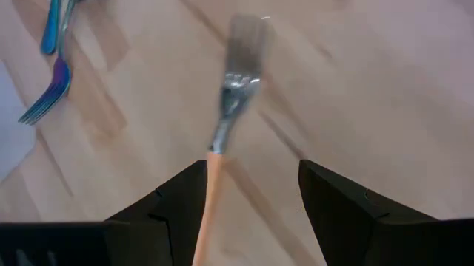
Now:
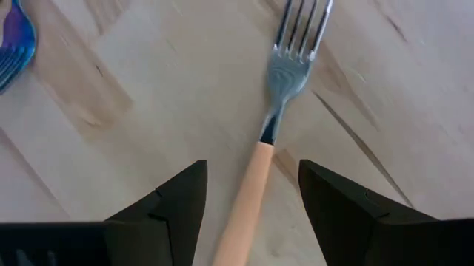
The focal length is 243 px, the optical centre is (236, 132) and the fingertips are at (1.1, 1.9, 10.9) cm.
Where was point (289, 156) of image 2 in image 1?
[239, 164]
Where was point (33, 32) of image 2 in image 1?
[69, 72]
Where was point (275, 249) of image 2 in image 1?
[226, 248]
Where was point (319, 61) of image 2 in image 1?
[263, 84]
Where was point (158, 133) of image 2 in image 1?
[143, 146]
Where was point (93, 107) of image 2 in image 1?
[102, 125]
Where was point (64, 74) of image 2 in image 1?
[85, 100]
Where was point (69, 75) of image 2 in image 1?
[88, 101]
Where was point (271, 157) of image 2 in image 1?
[221, 165]
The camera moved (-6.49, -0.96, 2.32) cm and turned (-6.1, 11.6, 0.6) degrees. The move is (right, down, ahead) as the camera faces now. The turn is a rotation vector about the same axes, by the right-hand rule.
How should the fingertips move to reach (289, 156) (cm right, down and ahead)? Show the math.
Match in image 1: (239, 164)
Lens distortion: small
Without the rotation = (239, 164) rotated by (6.1, -11.6, -0.6) degrees = (190, 138)
Disparity in x = 190 - 289 = -99 px
Pixels from centre = 190 - 236 = -46 px
Depth = (focal length · move right - pixels from centre · move ahead) / disparity = (243 · (-6.49) - (-46) · 2.32) / (-99) = (-1577.07 - (-106.72)) / (-99) = -1470.35 / (-99) = 14.9 cm
Right of the camera = (x - centre x) · depth / focal length = (289 - 236) · 14.9 / 243 = 3.2 cm
Down from the camera = (y - centre y) · depth / focal length = (156 - 132) · 14.9 / 243 = 1.5 cm
Offset = (right, down, depth) - fingertips = (3.2, 1.5, 14.9) - (1.1, 1.9, 10.9) = (2.1, -0.4, 4.0) cm
Between the fingers? no
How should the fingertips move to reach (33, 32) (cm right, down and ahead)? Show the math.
Match in image 1: (69, 72)
Lens distortion: small
Without the rotation = (69, 72) rotated by (6.1, -11.6, -0.6) degrees = (-26, 31)
Disparity in x = -26 - 33 = -59 px
Pixels from centre = -26 - 236 = -262 px
Depth = (focal length · move right - pixels from centre · move ahead) / disparity = (243 · (-6.49) - (-262) · 2.32) / (-59) = (-1577.07 - (-607.84)) / (-59) = -969.23 / (-59) = 16.4 cm
Right of the camera ≈ -13.9 cm
Down from the camera ≈ -6.9 cm
Offset = (right, down, depth) - fingertips = (-13.9, -6.9, 16.4) - (1.1, 1.9, 10.9) = (-15.0, -8.8, 5.5) cm
Between the fingers? no
